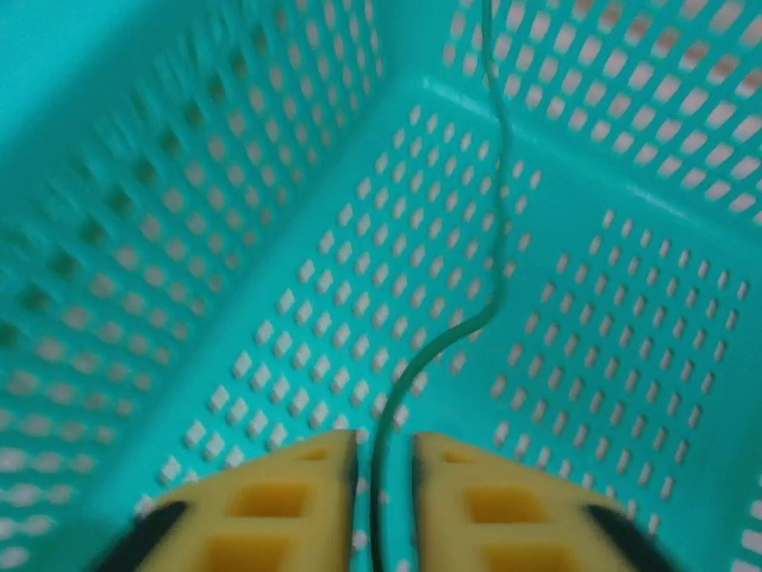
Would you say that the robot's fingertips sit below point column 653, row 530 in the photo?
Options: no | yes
no
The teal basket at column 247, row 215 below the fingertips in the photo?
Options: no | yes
no
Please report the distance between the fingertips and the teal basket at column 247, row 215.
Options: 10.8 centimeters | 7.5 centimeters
10.8 centimeters
